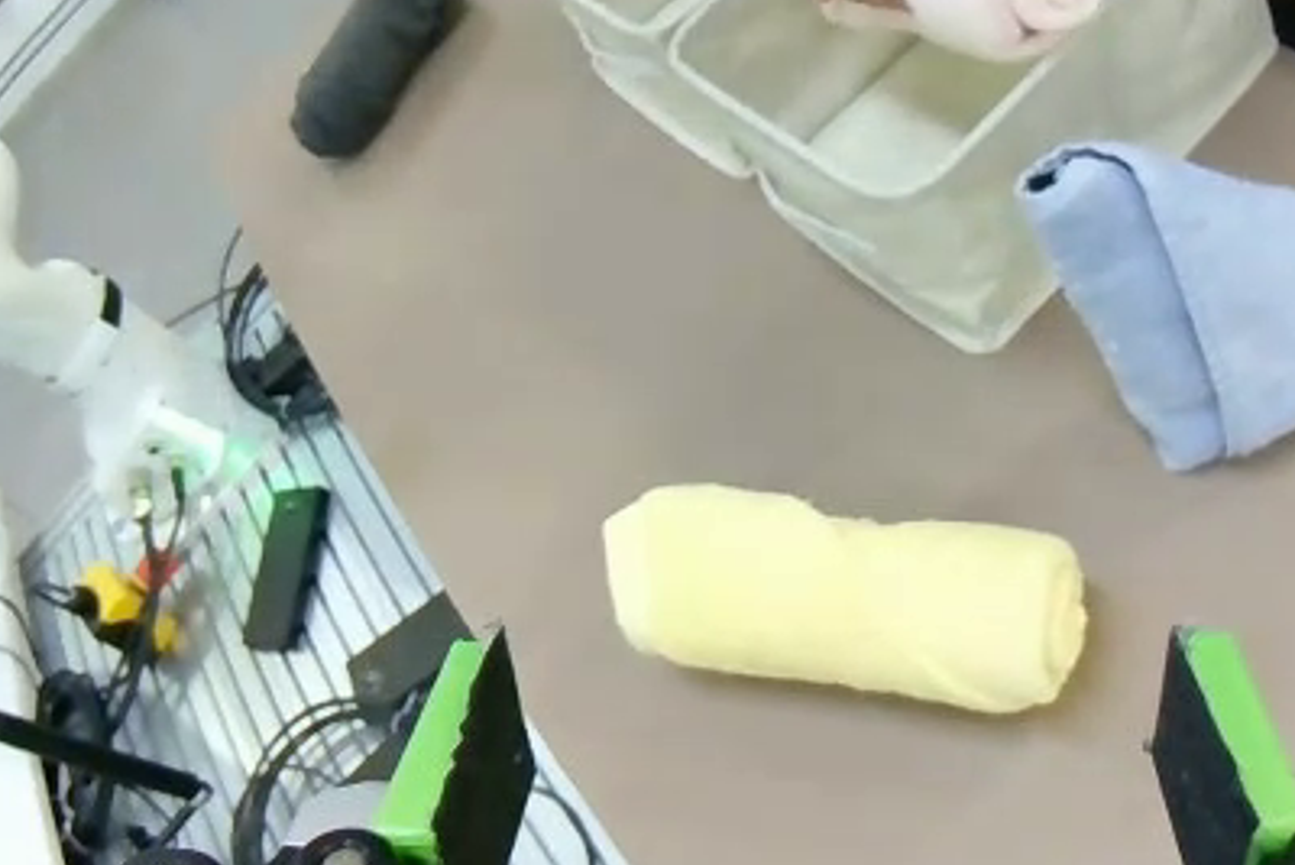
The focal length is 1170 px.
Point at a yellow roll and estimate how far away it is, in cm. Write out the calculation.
Position in the image: (843, 597)
Opposite edges: (830, 686), (854, 519)
Size in pixels = √((854 - 830)² + (686 - 519)²) = 169 px
True size ≈ 7.9 cm
Distance = focal length × true size / size in pixels = 1170 × 7.9 / 169 = 54.7 cm
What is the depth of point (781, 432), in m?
0.663
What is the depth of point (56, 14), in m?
3.736
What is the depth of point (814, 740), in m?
0.564
